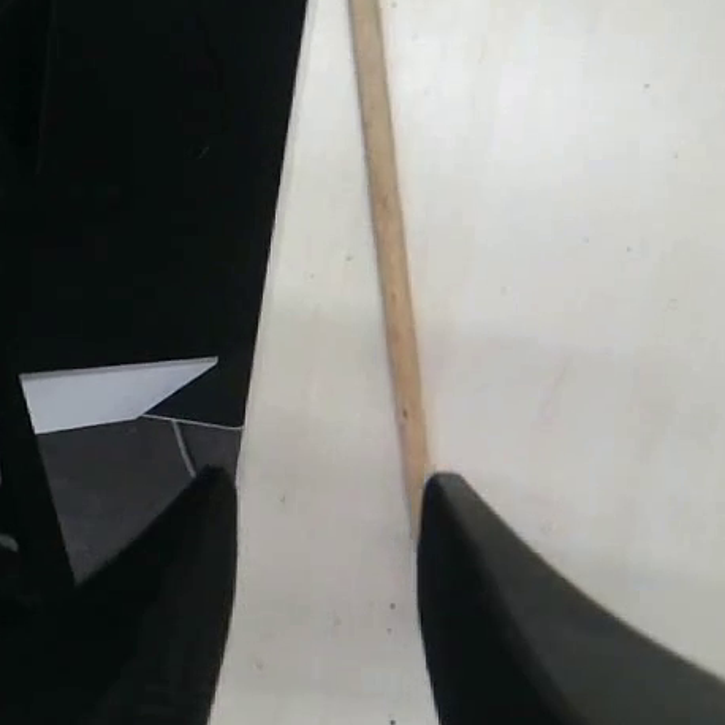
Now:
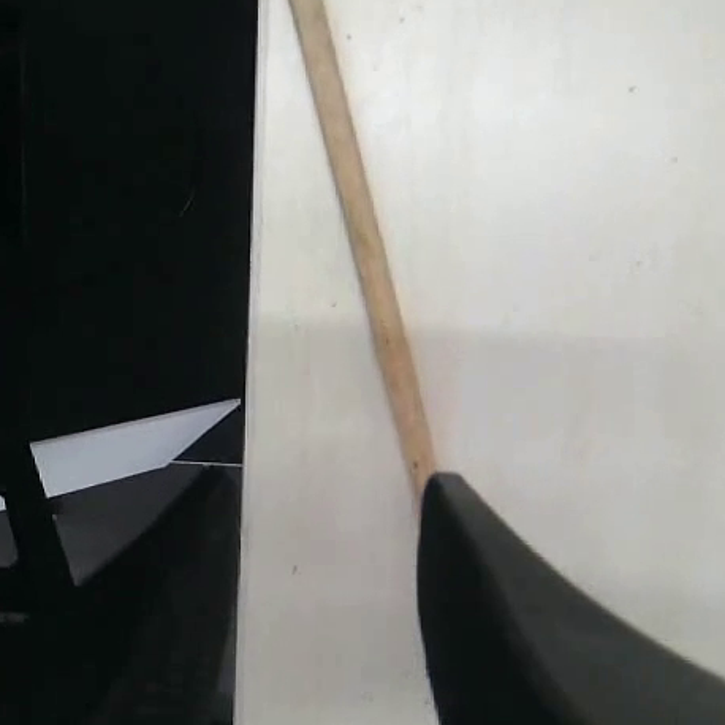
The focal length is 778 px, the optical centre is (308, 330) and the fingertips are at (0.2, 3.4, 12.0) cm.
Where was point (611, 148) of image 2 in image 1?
[620, 140]
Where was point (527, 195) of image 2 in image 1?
[538, 178]
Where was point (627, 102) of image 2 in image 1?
[640, 98]
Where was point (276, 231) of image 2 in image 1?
[304, 185]
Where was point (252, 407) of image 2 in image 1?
[258, 379]
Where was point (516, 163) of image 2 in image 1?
[532, 146]
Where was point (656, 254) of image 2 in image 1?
[650, 251]
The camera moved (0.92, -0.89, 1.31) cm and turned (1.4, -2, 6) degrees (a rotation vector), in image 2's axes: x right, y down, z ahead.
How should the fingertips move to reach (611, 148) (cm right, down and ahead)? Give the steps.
Match in image 1: (620, 140)
Lens distortion: small
Without the rotation = (620, 140) rotated by (-1.4, 2, -6) degrees = (629, 124)
Shift in y = 124 - 148 = -24 px
Pixels from centre = 124 - 330 = -206 px
Depth = (focal length * move down - pixels from centre * move ahead) / shift = (778 * (-0.89) - (-206) * 1.31) / (-24) = (-692.42 - (-269.86)) / (-24) = -422.56 / (-24) = 17.6 cm
Right of the camera = (x - centre x) * depth / focal length = (611 - 308) * 17.6 / 778 = 6.9 cm
Down from the camera = (y - centre y) * depth / focal length = (148 - 330) * 17.6 / 778 = -4.1 cm
From the fingertips = (right, down, depth) - fingertips = (6.9, -4.1, 17.6) - (0.2, 3.4, 12.0) = (6.7, -7.5, 5.6) cm
Would closing now pinch that exact spot? no
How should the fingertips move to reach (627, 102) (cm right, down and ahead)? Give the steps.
Match in image 1: (640, 98)
Lens distortion: small
Without the rotation = (640, 98) rotated by (-1.4, 2, -6) degrees = (644, 80)
Shift in y = 80 - 102 = -22 px
Pixels from centre = 80 - 330 = -250 px
Depth = (focal length * move down - pixels from centre * move ahead) / shift = (778 * (-0.89) - (-250) * 1.31) / (-22) = (-692.42 - (-327.5)) / (-22) = -364.92 / (-22) = 16.6 cm
Right of the camera = (x - centre x) * depth / focal length = (627 - 308) * 16.6 / 778 = 6.8 cm
Down from the camera = (y - centre y) * depth / focal length = (102 - 330) * 16.6 / 778 = -4.9 cm
From the fingertips = (right, down, depth) - fingertips = (6.8, -4.9, 16.6) - (0.2, 3.4, 12.0) = (6.6, -8.3, 4.6) cm
Would closing now pinch that exact spot? no
